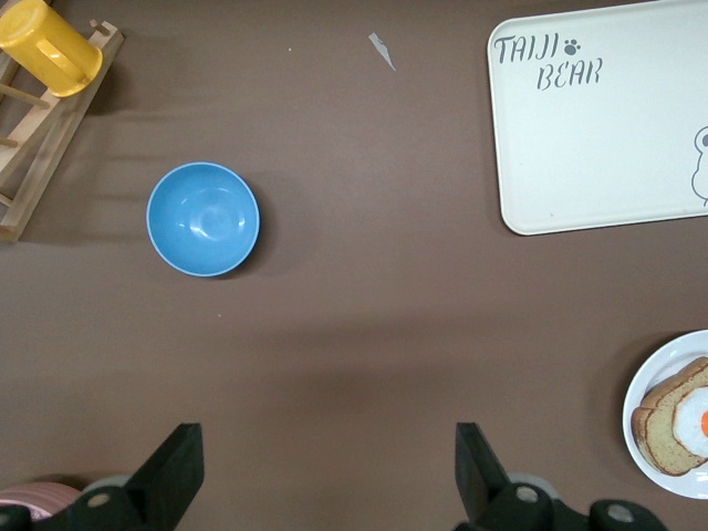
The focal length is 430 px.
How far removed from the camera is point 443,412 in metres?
0.572

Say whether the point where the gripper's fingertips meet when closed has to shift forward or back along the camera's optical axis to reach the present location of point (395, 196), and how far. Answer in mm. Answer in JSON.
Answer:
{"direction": "forward", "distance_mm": 387}

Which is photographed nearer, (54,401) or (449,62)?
(449,62)

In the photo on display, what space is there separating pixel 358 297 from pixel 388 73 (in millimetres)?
287

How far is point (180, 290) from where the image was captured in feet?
1.857

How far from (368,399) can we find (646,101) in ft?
1.714

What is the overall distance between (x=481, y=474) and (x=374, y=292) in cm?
44.7

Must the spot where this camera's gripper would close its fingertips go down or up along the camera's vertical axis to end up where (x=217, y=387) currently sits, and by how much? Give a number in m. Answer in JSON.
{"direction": "down", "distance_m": 0.096}

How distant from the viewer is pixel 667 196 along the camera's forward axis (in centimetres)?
54.3

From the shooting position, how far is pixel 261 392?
575 mm

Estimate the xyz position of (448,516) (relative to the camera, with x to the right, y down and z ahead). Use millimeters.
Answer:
(125, 337, 583)

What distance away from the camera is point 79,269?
56.7cm

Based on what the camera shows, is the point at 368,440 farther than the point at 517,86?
Yes

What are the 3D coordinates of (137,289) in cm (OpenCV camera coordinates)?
(-29.2, 2.5, 56.7)

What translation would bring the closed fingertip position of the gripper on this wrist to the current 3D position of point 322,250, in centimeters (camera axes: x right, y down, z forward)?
(-3.5, -8.8, 39.4)

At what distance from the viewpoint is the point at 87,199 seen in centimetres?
55.9

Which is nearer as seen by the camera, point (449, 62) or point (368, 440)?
point (449, 62)

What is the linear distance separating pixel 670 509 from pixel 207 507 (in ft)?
2.083

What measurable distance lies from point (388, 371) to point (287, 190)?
27.2cm

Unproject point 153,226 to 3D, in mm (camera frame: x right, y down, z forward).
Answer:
(-254, -55, 531)

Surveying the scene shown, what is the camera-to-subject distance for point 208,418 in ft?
1.901

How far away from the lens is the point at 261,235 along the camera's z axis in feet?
1.833

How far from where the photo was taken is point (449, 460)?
576 millimetres

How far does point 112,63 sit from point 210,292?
0.320 m

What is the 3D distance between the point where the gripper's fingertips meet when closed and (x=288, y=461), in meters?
0.470
